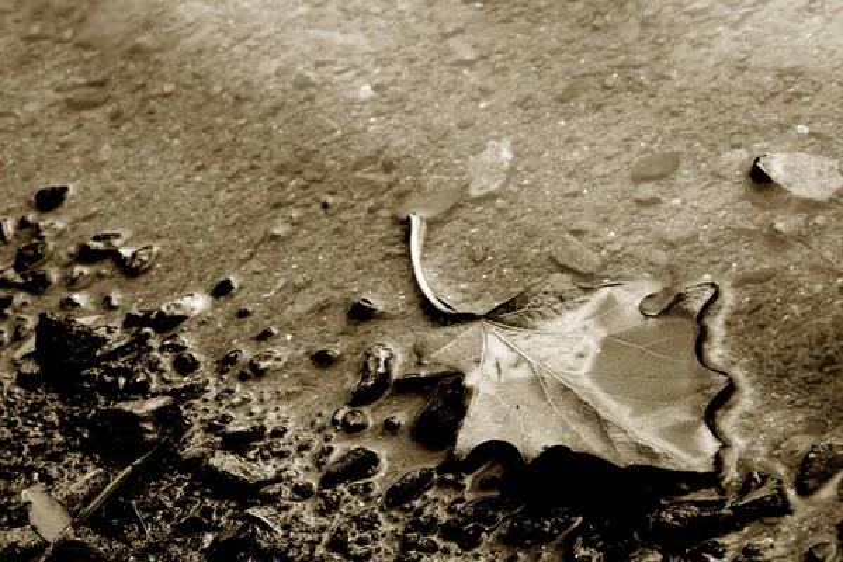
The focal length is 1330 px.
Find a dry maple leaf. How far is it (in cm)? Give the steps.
Pixel: (586, 374)
Edges: (420, 354), (721, 388)
Apparent span = √((721 - 420)² + (388 - 354)²) = 303 px
Real span ≈ 13.0 cm
Distance = focal length × real span / apparent span = 1330 × 13.0 / 303 = 57.1 cm
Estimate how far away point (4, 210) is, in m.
0.770
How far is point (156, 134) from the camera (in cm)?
80.1
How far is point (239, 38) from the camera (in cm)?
85.5
